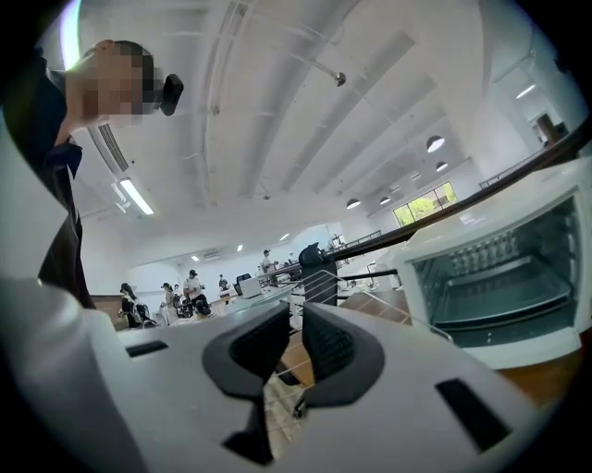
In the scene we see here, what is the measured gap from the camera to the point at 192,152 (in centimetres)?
202.2

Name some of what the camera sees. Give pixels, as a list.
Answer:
- oven (499, 269)

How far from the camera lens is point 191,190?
2948mm

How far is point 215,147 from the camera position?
2270mm

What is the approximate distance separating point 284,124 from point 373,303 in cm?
302.4

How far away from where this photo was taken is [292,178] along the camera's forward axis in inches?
170.99

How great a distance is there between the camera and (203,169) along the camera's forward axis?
8.060 ft

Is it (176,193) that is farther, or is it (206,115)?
(176,193)

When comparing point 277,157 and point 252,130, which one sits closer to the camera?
point 252,130

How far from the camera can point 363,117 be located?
263.9 cm

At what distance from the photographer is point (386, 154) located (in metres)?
4.007

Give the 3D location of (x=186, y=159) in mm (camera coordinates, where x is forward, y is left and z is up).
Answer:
(2121, 2138, 1455)

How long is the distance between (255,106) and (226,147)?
100.7 cm

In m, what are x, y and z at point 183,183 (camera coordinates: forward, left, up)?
(2.606, 2.587, 1.161)

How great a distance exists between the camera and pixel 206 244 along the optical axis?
3.610m

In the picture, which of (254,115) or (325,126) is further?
(325,126)

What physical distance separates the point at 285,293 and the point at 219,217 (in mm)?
3341

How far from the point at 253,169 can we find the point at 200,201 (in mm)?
1786
